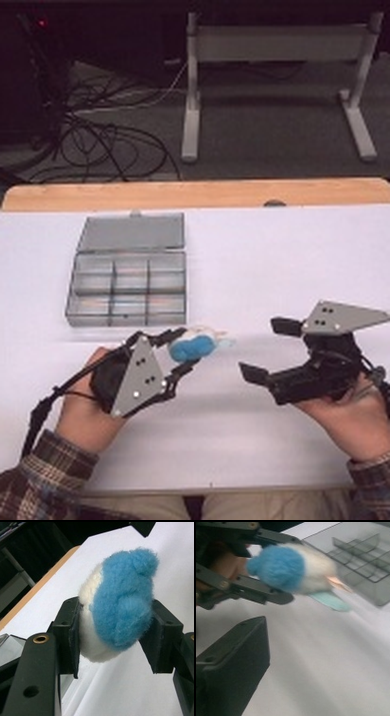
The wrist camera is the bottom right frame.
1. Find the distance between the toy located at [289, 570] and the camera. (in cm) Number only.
13
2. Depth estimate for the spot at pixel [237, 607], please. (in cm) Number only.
34
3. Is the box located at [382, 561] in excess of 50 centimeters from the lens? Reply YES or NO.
NO
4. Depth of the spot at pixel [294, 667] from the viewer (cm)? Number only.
23
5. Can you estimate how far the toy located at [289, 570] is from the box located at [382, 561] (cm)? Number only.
20
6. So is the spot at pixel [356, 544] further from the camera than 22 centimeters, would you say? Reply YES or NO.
YES
